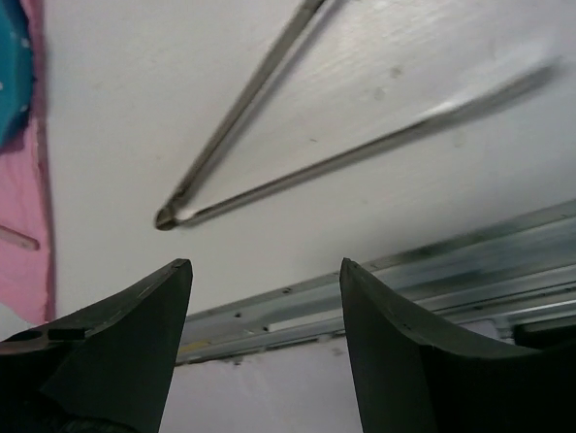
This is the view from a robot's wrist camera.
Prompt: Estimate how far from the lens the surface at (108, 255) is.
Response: I'd estimate 14.1in.

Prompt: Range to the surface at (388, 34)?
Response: 8.7in from the camera.

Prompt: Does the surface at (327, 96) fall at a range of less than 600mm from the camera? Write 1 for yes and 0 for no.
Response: 1

